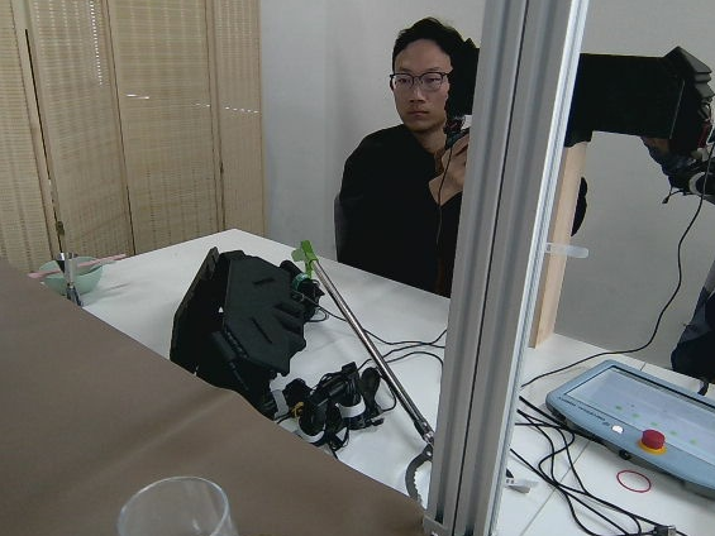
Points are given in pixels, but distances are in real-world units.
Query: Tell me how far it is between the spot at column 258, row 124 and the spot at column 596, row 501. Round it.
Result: Measured in 3D, the distance from the spot at column 258, row 124 to the spot at column 596, row 501 is 2.2 m.
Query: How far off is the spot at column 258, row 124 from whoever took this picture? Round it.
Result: The estimated depth of the spot at column 258, row 124 from the camera is 2.6 m.
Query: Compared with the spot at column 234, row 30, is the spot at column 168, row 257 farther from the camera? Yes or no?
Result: No
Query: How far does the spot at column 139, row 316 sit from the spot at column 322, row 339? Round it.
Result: The spot at column 322, row 339 and the spot at column 139, row 316 are 0.4 m apart.
